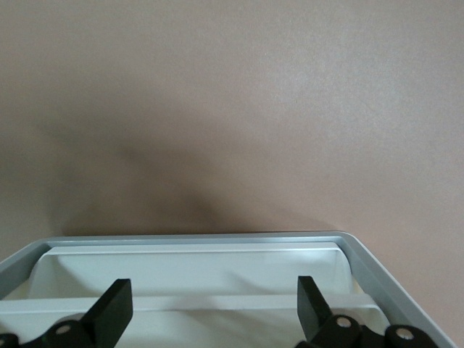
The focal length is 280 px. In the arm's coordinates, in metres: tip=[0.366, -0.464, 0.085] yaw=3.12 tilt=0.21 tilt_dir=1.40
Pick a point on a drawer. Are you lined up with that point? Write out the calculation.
Drawer: at (196, 269)
Spot straight below the gripper: (225, 217)
Error right in the image: about -0.024 m
Error up in the image: about -0.036 m
Image right, in the arm's axes = (cos(yaw), sin(yaw)) = (cos(3.12), sin(3.12)) = (-1.000, 0.022)
Image up, in the arm's axes = (-sin(yaw), cos(yaw)) = (-0.022, -1.000)
Move = error right * image right + error up * image up = -0.024 * (-1.000, 0.022) + (-0.036) * (-0.022, -1.000) = (0.025, 0.035) m
New position = tip + move = (0.366, -0.464) + (0.025, 0.035) = (0.391, -0.429) m
Length of the move = sqrt(0.025^2 + 0.035^2) = 0.043 m
Lined up (within 0.02 m)? 0.043 >= 0.02, so no
